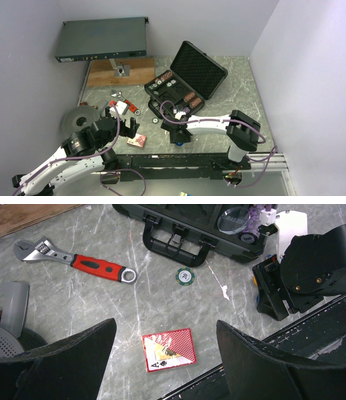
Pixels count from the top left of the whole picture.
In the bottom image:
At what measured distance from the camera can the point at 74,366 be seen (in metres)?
0.09

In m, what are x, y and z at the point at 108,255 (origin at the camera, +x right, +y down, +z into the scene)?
(-0.137, -0.101, 0.375)

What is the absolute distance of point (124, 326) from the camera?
0.34 metres

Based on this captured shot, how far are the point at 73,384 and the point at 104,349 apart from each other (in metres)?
0.04

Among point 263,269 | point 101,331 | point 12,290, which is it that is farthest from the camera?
point 12,290

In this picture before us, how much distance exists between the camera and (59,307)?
345mm

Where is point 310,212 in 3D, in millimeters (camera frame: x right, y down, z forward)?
(343, -224, 432)

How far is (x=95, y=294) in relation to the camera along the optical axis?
1.165 ft

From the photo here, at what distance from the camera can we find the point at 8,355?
260 millimetres

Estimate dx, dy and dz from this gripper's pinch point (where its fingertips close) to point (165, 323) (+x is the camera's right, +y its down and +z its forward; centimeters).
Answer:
(-0.8, 2.4, 20.1)

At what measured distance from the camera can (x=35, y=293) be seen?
348mm

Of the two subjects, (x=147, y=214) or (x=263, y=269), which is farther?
(x=147, y=214)

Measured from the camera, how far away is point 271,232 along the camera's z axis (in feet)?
0.88

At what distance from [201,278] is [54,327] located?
0.31m

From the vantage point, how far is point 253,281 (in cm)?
38.2

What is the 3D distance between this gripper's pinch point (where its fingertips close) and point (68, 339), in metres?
0.07

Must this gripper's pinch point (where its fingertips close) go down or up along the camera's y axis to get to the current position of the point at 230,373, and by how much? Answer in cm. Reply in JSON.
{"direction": "down", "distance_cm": 2.7}

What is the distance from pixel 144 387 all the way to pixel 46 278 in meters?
0.29

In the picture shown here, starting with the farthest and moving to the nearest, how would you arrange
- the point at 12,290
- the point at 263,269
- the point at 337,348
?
the point at 337,348 → the point at 12,290 → the point at 263,269

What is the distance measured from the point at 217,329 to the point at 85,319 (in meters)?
0.29

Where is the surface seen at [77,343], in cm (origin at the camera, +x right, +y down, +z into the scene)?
(-4.9, 2.1, 9.1)

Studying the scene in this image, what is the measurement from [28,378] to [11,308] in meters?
0.36

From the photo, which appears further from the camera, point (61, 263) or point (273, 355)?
point (61, 263)

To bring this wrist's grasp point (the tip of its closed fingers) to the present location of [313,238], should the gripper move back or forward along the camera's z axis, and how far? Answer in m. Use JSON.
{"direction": "forward", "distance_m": 0.025}

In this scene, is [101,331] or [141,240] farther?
[141,240]

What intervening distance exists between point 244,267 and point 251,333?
14.3cm

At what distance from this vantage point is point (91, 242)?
0.38 meters
